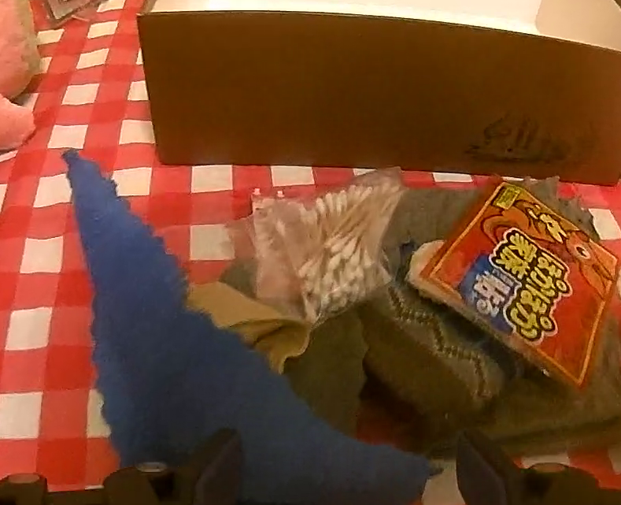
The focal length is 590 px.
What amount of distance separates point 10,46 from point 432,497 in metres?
0.406

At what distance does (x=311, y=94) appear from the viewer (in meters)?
0.352

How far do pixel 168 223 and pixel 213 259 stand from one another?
4.2cm

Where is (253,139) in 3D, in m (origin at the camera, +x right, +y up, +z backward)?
(-0.037, 0.074, -0.380)

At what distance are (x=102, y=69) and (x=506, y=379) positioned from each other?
40.3 centimetres

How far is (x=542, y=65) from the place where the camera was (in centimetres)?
32.7

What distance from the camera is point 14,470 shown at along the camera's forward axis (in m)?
0.258

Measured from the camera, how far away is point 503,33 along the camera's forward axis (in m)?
0.312

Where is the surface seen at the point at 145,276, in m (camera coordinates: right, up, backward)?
(-0.074, -0.010, -0.256)

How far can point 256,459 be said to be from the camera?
0.217m

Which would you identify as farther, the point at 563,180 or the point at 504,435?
the point at 563,180

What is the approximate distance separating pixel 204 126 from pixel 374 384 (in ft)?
0.650

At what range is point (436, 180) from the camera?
39.9 centimetres

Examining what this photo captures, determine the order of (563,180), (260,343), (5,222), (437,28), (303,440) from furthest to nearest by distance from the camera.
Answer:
(563,180), (5,222), (437,28), (260,343), (303,440)

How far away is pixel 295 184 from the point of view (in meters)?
0.389

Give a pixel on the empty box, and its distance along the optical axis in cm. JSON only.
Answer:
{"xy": [393, 27], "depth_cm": 31.3}

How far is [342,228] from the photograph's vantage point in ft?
1.004

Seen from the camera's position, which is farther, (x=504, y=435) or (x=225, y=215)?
(x=225, y=215)

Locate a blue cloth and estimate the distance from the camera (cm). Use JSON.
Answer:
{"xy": [180, 342], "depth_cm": 22.3}
